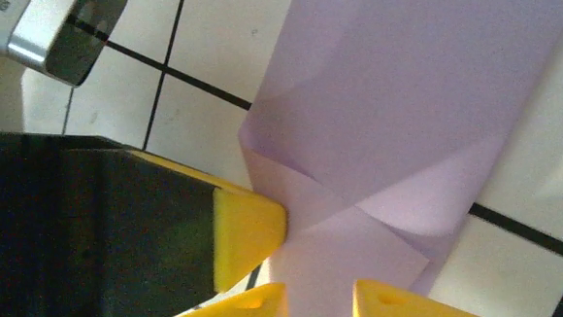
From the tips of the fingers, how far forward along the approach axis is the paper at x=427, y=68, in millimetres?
56mm
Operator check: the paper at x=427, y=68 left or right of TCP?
Right
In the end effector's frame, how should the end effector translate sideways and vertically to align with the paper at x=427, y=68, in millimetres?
36mm right, 43mm up
